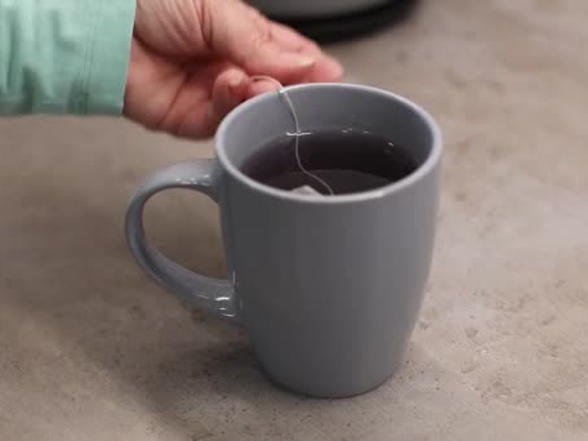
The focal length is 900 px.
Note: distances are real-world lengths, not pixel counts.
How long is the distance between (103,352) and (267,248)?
0.48 feet

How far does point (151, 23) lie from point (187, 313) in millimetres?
177

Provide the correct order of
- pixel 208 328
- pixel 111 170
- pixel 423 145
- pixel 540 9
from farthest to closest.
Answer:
pixel 540 9
pixel 111 170
pixel 208 328
pixel 423 145

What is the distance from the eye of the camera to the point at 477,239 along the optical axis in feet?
1.90

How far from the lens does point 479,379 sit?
18.9 inches

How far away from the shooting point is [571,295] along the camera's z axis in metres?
0.53

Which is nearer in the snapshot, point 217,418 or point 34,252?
point 217,418

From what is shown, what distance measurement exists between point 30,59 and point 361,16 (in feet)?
1.23

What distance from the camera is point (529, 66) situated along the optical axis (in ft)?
2.52

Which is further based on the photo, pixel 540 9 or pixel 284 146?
pixel 540 9

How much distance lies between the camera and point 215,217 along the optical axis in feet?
2.01

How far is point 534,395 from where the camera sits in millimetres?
467

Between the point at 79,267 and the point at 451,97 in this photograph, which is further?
the point at 451,97

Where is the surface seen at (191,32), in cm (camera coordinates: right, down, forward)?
(-6, -11, 55)

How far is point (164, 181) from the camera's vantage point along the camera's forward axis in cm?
45

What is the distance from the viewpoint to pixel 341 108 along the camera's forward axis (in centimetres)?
48

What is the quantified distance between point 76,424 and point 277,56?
241mm

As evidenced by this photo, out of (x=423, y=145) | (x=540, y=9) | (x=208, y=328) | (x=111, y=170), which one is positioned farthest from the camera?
(x=540, y=9)

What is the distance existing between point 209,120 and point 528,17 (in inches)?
15.8

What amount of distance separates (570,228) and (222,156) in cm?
27

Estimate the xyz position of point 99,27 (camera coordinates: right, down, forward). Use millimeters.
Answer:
(-109, -108, 508)

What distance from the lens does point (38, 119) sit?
717mm

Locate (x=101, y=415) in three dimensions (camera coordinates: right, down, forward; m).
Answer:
(-0.10, 0.10, 0.47)
